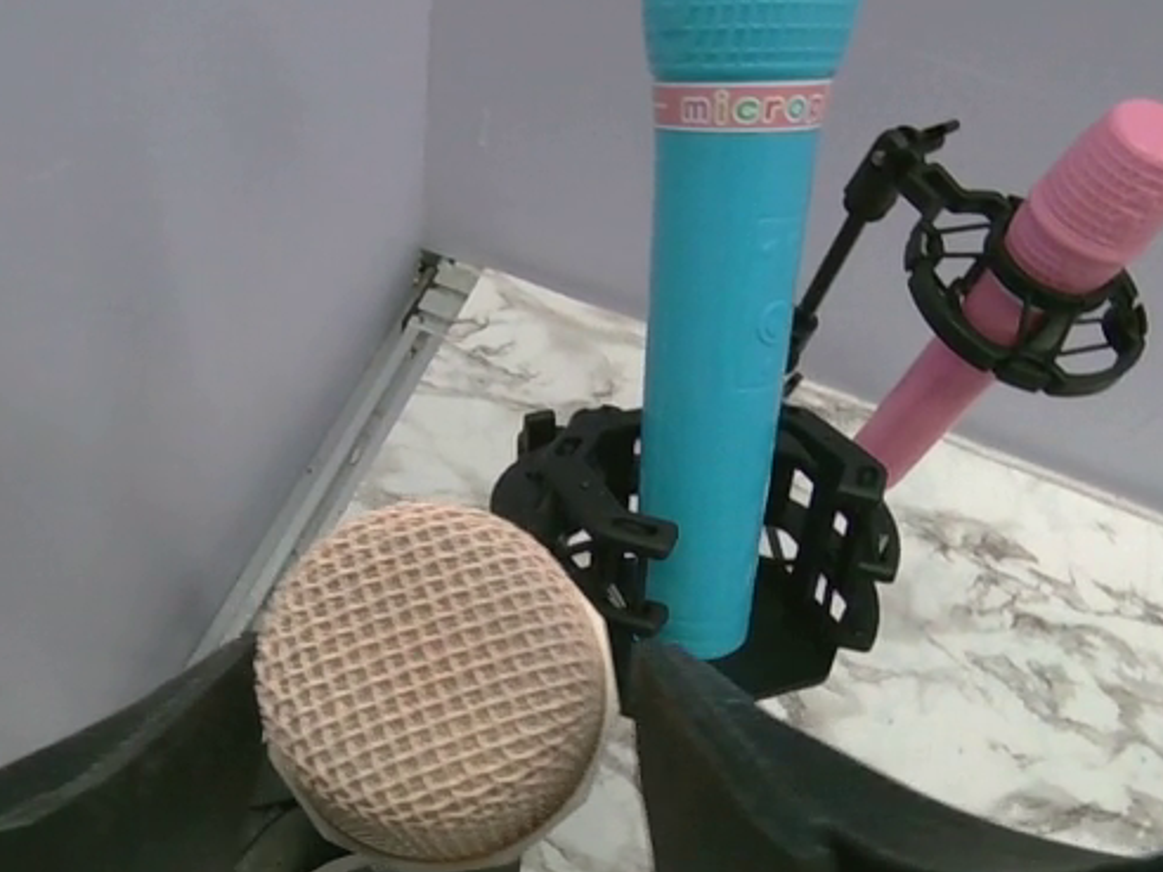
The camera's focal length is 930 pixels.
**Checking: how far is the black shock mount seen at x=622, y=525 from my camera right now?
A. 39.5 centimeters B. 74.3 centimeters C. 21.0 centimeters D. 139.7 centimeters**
C.

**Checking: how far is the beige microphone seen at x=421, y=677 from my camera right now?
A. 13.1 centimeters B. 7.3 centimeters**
A.

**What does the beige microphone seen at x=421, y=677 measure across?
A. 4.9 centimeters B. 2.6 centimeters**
A.

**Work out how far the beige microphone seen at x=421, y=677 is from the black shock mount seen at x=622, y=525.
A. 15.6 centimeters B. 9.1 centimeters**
B.

